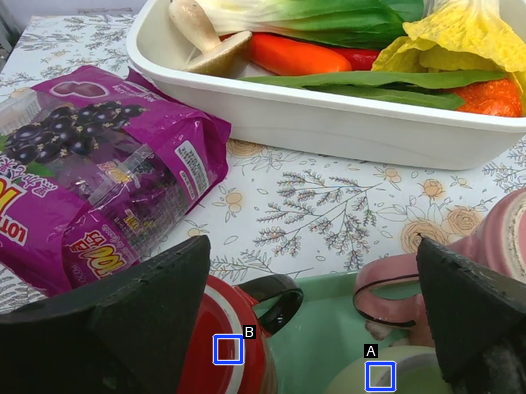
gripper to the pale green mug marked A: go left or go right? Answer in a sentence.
For alignment with the pale green mug marked A, the direction of travel is right.

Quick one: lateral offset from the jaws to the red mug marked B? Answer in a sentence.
Laterally, the red mug marked B lies away from the gripper tips by 3.2 cm to the left.

